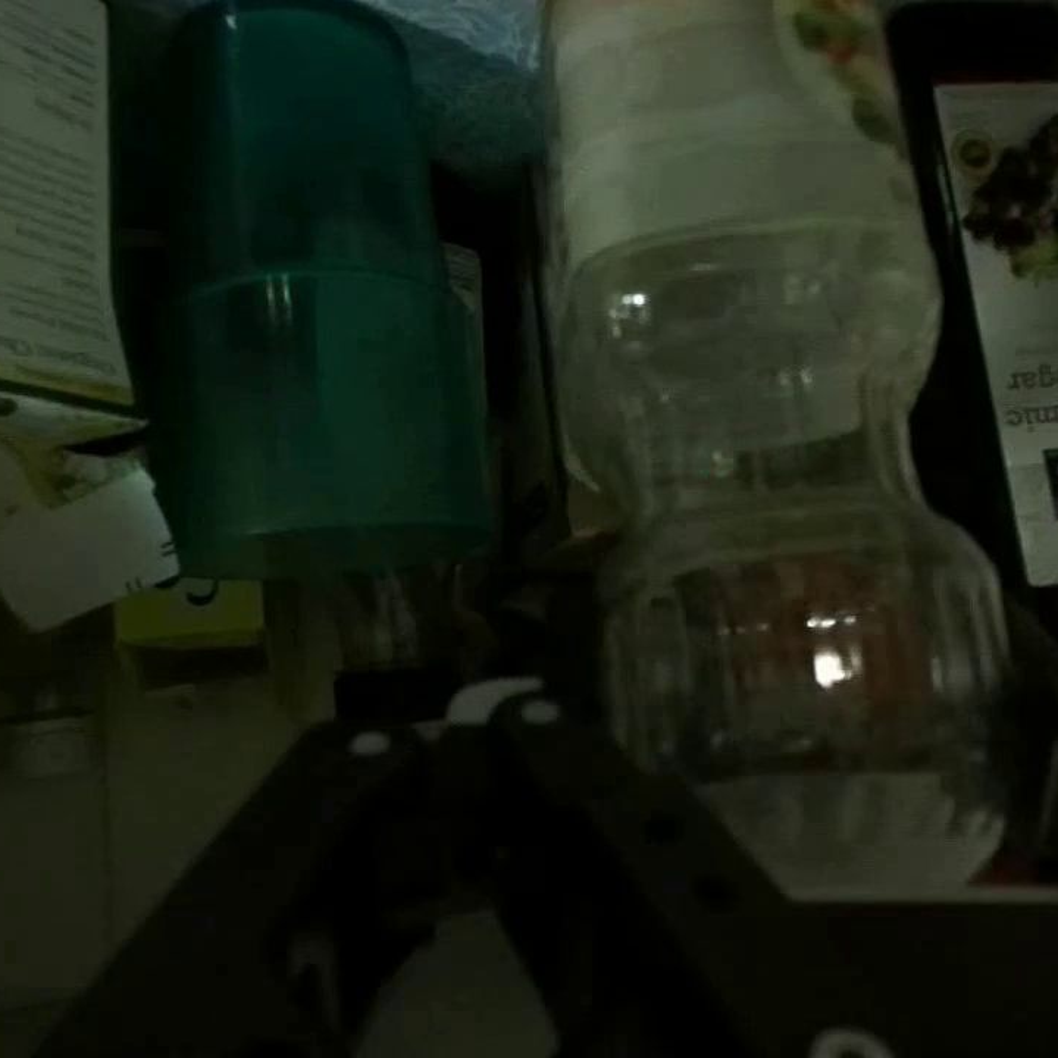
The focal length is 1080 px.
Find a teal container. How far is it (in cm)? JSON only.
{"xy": [316, 379], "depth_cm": 25.4}
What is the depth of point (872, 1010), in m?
0.07
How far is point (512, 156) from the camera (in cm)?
37.2
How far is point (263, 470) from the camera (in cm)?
24.7
